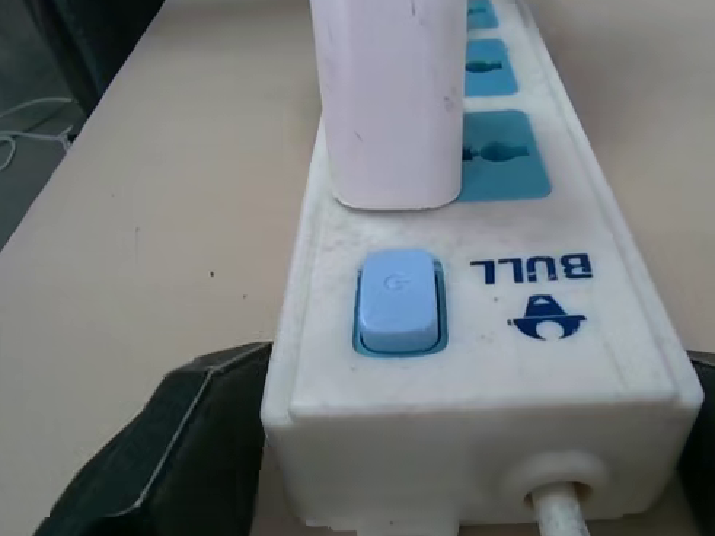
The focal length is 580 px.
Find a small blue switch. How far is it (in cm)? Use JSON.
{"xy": [398, 286], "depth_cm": 8.2}
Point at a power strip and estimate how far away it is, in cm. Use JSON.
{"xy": [478, 351], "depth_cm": 7.7}
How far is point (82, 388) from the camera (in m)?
0.117
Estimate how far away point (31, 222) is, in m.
0.160
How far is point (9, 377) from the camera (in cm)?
11.9
